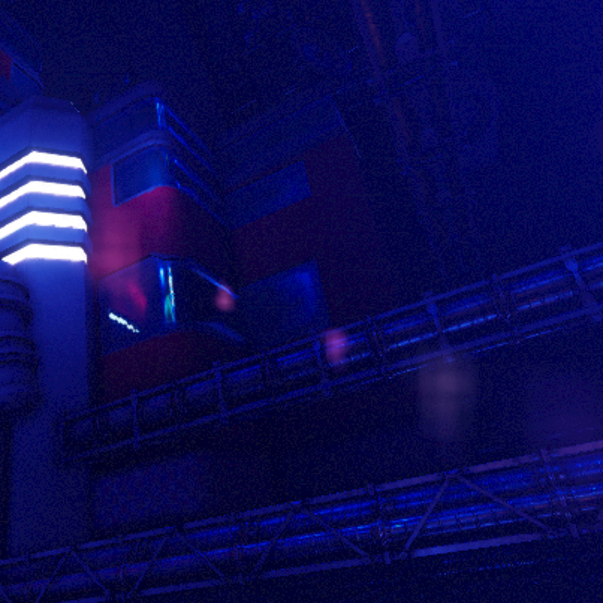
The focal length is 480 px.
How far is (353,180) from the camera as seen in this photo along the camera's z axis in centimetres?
3455

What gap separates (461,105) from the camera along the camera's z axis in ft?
112

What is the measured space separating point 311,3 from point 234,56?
1027 centimetres

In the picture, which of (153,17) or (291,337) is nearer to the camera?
(291,337)

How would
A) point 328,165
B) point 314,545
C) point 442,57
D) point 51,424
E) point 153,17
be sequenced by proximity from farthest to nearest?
point 153,17
point 328,165
point 51,424
point 442,57
point 314,545

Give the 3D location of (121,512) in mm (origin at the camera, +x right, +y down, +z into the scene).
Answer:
(-9152, 10751, 23426)

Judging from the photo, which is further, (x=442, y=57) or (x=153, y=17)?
(x=153, y=17)

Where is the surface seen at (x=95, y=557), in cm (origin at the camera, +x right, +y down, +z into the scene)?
(-857, 1061, 1894)

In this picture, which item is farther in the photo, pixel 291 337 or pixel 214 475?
pixel 291 337

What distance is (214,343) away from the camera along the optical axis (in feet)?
95.5

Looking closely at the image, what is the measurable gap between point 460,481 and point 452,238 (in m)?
17.7

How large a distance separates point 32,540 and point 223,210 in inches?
1024

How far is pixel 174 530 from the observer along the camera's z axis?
1659cm

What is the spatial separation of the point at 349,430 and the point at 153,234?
17148mm

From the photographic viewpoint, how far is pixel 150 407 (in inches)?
919

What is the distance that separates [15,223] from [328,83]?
83.3ft

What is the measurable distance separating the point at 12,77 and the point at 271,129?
24.8 m

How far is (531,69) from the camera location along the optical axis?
53.1 m

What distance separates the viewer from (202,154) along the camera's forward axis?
38.8m

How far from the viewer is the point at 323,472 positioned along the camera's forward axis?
28087 mm

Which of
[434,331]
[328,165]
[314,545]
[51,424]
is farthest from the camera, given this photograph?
[328,165]

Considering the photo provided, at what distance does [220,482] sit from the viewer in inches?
923

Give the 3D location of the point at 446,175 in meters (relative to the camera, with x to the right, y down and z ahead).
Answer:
(7.89, -6.85, 27.14)
